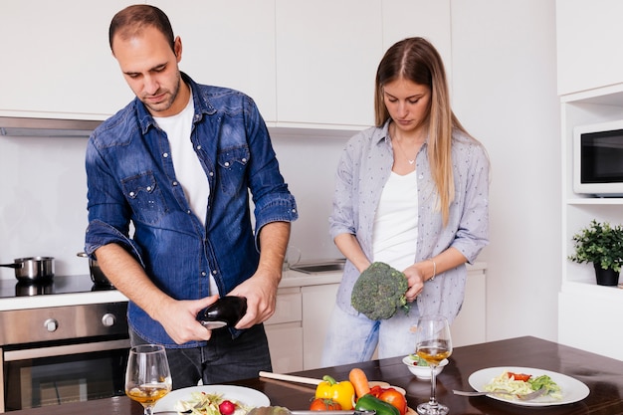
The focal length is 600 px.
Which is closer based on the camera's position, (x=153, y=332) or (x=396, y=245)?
(x=153, y=332)

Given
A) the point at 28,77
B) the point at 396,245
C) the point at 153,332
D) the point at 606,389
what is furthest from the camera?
the point at 28,77

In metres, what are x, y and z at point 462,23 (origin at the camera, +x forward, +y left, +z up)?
(3.34, -0.83, 1.02)

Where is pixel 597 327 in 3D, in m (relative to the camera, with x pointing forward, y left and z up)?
(2.39, -1.13, -0.48)

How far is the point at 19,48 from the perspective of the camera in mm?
2484

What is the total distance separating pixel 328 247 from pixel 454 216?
1.50 meters

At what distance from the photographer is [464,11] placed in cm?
332

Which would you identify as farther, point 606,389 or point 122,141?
point 122,141

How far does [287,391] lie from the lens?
130cm

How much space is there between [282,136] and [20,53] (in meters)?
1.33

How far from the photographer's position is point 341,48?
119 inches

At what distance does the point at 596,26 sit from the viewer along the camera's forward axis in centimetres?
233

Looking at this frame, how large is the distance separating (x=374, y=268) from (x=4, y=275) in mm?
1914

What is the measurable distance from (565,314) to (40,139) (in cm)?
250

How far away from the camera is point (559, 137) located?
294 centimetres

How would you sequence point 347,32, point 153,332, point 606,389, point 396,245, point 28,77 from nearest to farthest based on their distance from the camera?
point 606,389
point 153,332
point 396,245
point 28,77
point 347,32

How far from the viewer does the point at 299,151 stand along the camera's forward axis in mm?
3318

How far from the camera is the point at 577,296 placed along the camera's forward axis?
8.13 feet

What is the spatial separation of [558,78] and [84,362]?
7.43 ft

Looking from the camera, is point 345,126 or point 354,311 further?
point 345,126

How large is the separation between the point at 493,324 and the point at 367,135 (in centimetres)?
170

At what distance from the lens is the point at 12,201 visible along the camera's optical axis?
9.32 ft

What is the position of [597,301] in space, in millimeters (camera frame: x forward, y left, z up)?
(2402, -1137, -372)
